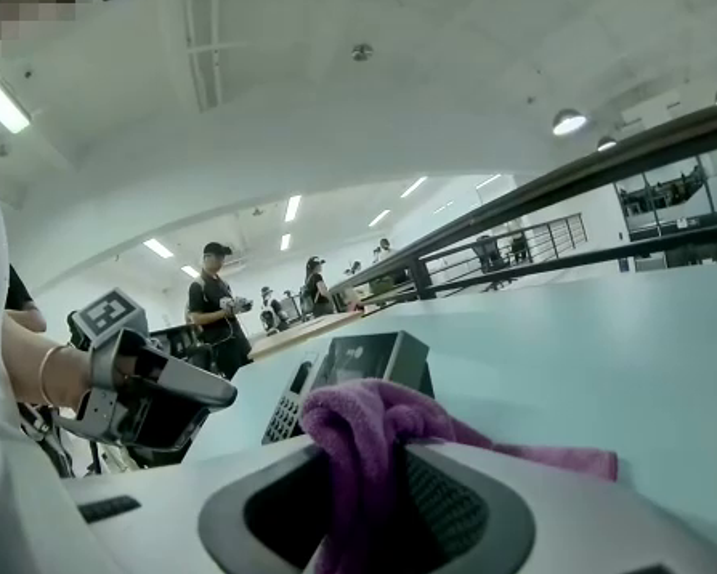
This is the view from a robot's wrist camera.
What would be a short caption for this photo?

Gripper view of a busy indoor workspace

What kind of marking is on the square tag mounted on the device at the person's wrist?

It has a blocky black-and-white pattern, like a printed marker code.

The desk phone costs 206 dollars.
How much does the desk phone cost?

The desk phone costs 206 dollars.

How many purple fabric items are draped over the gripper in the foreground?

There is one purple fabric item.

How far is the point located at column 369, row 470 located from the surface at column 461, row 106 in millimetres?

4507

